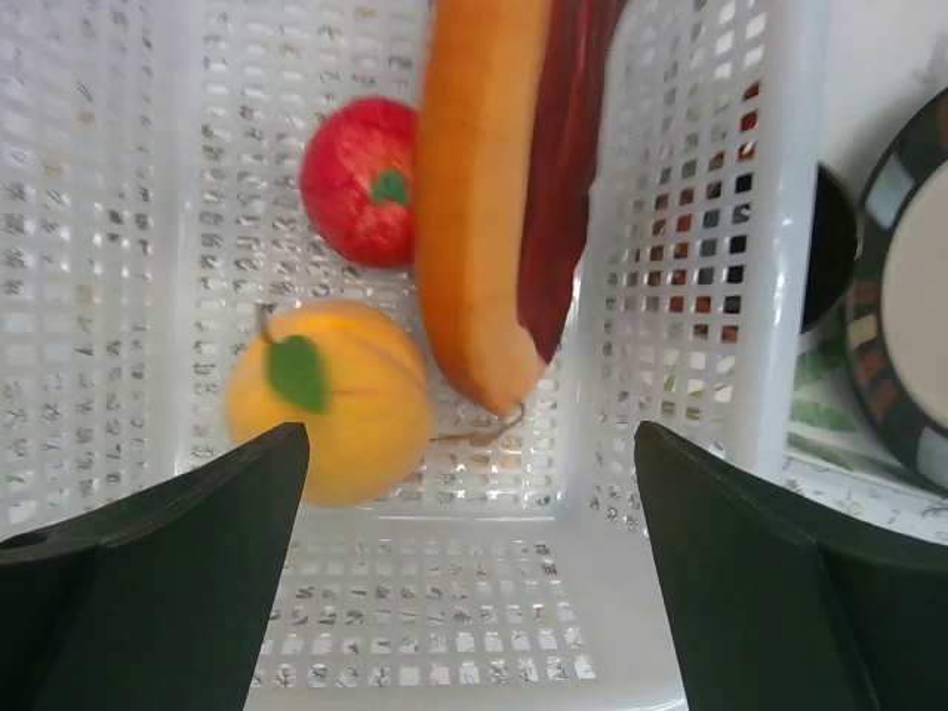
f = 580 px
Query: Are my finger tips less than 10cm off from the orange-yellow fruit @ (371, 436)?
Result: yes
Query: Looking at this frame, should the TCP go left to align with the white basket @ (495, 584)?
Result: no
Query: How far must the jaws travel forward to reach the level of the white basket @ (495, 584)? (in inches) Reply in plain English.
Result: The approach-axis offset between the TCP and the white basket @ (495, 584) is 0.3in.
